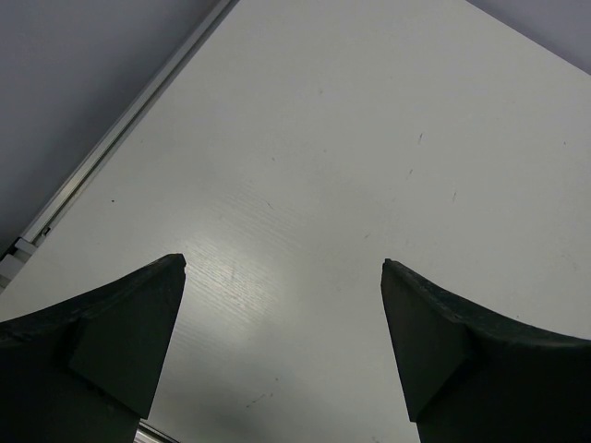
[request] Checking: how far is the spot at (269, 164) from my camera right now? I need it in centimetres.
[reply] 42.0
[request] What's the length of the vector from the spot at (238, 154) to the spot at (269, 164)? I need it in centimetres.
[reply] 3.7
[request] what depth is the spot at (438, 262) at
I need it in centimetres.
[reply] 42.6
[request] Can you measure the spot at (132, 269) to the spot at (571, 151)? I need it in centimetres.
[reply] 59.2
[request] Estimate depth: the spot at (571, 151). I need it in centimetres.
[reply] 50.8
[request] Tell me the distance between the spot at (540, 140) and the spot at (438, 262). I need it in centimetres.
[reply] 25.1
[request] From this vantage point, how far off is the spot at (238, 154)? I need it in centimetres.
[reply] 41.6
